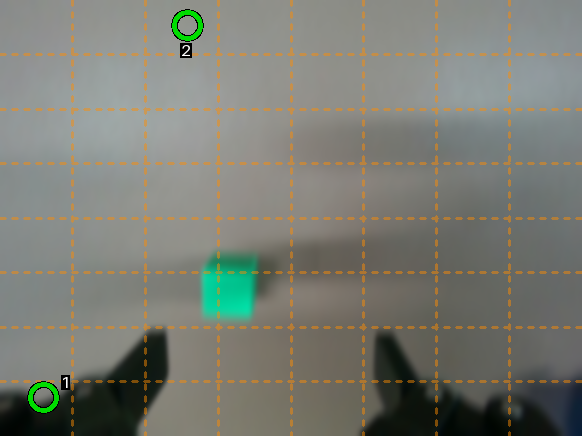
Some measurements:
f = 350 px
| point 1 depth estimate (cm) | 28.3 |
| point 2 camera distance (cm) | 22.2 |
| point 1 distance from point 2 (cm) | 30.5 |
